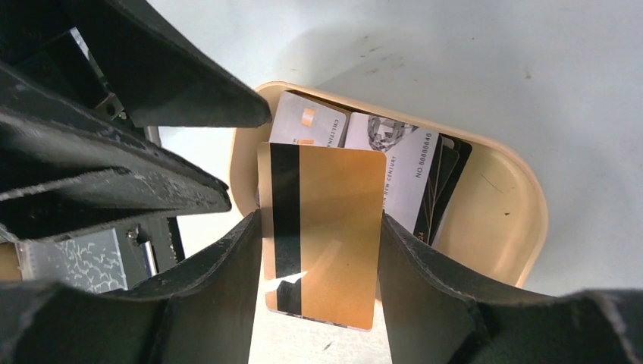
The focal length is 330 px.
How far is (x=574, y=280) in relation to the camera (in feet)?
0.55

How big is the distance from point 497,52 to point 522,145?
5.2 cm

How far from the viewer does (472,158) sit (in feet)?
0.60

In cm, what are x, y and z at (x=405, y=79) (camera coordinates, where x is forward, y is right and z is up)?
(20.1, 5.0, 6.3)

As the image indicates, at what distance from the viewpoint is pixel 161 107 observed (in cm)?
16.0

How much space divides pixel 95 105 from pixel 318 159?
0.12 meters

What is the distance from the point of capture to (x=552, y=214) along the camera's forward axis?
0.555 feet

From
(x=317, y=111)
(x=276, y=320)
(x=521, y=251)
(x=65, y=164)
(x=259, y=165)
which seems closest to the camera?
(x=65, y=164)

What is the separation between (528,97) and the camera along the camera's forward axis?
0.17m

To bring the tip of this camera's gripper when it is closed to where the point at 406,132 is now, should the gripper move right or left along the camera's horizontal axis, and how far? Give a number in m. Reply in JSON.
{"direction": "right", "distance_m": 0.047}

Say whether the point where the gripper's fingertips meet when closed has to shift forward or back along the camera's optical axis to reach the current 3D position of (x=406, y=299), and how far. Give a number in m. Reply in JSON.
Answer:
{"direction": "back", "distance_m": 0.051}

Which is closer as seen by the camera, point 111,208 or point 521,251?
point 111,208

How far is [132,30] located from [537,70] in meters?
0.19

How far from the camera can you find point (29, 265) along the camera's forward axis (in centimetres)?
63.0

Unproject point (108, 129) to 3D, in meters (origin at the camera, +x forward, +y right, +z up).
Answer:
(0.102, -0.068, 0.017)

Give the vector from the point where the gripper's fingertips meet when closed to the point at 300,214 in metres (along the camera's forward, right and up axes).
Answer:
(-0.009, -0.009, 0.003)

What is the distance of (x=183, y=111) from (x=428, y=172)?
0.13 m

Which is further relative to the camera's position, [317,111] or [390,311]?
[317,111]

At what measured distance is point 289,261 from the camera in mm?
149

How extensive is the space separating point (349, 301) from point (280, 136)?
0.12 m

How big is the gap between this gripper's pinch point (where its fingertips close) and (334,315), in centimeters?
4.6

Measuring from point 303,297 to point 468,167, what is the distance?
11.5 cm

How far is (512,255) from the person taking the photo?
18.0 centimetres

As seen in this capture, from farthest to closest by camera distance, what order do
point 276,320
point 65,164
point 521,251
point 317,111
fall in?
point 276,320, point 317,111, point 521,251, point 65,164

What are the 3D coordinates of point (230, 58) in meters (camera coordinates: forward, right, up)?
(0.279, -0.081, 0.106)

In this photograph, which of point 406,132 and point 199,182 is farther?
point 406,132

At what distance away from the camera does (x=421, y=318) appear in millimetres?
84
